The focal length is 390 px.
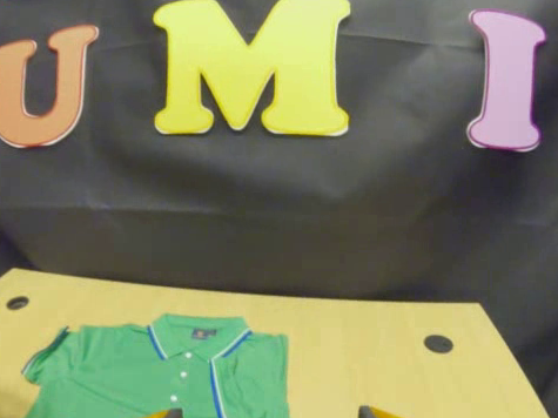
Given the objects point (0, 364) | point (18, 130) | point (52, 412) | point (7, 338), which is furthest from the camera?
point (18, 130)

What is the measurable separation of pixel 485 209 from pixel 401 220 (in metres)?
0.17

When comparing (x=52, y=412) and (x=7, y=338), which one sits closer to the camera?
(x=52, y=412)

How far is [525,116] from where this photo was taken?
0.58 meters

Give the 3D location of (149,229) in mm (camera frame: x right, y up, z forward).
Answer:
(-266, -44, 744)

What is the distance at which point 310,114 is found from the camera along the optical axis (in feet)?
2.13

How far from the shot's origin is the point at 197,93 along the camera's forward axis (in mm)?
661

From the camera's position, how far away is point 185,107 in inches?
26.40

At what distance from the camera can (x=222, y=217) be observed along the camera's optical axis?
72.3 centimetres

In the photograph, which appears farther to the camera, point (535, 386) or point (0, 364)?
point (535, 386)

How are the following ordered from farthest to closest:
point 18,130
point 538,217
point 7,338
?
point 18,130 > point 538,217 > point 7,338

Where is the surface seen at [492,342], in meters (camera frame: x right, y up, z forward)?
(0.407, -0.269, 0.582)

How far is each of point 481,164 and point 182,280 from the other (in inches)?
26.08

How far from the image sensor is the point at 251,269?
75.4cm

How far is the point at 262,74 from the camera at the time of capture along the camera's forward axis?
640mm

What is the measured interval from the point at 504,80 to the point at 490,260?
40.6cm

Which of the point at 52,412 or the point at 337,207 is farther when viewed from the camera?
the point at 337,207

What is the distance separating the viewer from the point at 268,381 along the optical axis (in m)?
0.50

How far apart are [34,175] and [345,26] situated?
733 mm

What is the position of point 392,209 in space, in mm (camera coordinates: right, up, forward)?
(212, 2, 679)

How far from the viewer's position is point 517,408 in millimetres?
404

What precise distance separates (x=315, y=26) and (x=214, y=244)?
20.35 inches

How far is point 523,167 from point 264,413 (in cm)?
66.2
